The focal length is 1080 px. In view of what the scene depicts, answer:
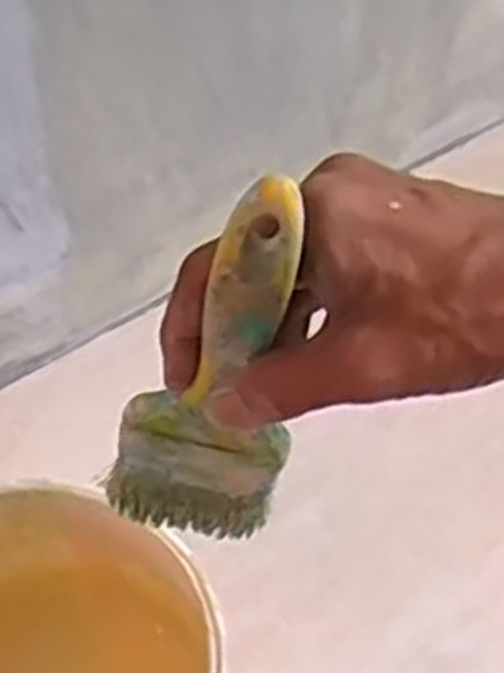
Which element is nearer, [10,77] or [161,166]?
[10,77]

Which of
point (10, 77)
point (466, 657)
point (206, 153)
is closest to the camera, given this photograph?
point (10, 77)

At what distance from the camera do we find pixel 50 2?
1.837 feet

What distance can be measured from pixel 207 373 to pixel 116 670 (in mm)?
283

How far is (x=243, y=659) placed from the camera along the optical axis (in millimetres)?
645

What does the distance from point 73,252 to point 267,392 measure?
0.40 m

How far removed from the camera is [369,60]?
2.464 feet

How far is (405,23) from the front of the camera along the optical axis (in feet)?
2.45

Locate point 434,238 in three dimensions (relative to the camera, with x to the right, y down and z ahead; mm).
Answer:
(52, -27, 315)

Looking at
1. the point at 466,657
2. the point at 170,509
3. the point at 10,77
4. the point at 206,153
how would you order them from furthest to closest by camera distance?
1. the point at 206,153
2. the point at 466,657
3. the point at 10,77
4. the point at 170,509

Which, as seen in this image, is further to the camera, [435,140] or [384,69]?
[435,140]

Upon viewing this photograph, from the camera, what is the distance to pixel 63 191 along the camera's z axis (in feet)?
2.18

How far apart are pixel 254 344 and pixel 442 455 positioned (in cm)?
41.1

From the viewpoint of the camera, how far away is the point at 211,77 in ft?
2.21

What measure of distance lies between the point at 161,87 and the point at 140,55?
0.03 m

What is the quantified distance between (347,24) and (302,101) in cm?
5.7

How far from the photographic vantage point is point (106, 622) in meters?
0.58

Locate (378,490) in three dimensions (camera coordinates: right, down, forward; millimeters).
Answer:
(84, 102, 712)

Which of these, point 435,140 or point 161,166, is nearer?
point 161,166

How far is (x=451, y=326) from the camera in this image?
310 mm

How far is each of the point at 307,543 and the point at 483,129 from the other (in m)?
0.38

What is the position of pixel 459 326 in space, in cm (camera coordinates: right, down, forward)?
(5.9, -0.2, 31.0)

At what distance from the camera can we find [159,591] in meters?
0.58
